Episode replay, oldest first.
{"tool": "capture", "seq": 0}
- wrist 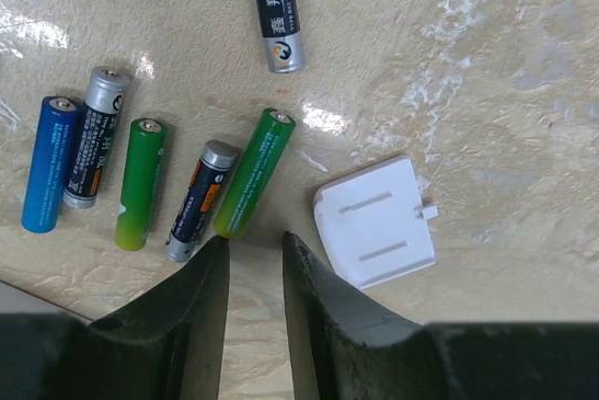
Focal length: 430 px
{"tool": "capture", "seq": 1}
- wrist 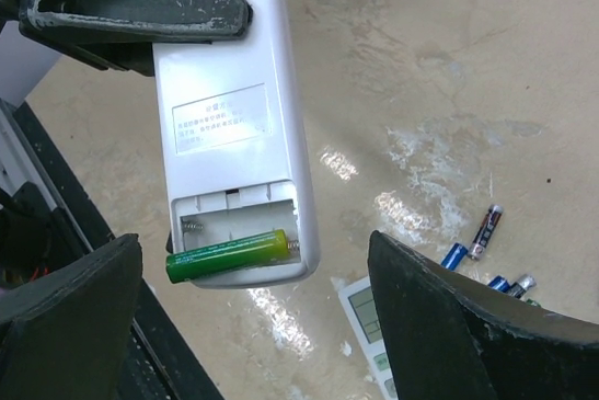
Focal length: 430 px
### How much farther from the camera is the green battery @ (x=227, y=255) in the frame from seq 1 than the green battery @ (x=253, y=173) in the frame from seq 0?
2.2 centimetres

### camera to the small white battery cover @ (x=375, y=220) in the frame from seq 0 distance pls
around 14.5 centimetres

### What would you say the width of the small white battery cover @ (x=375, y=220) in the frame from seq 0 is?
around 3.6 centimetres

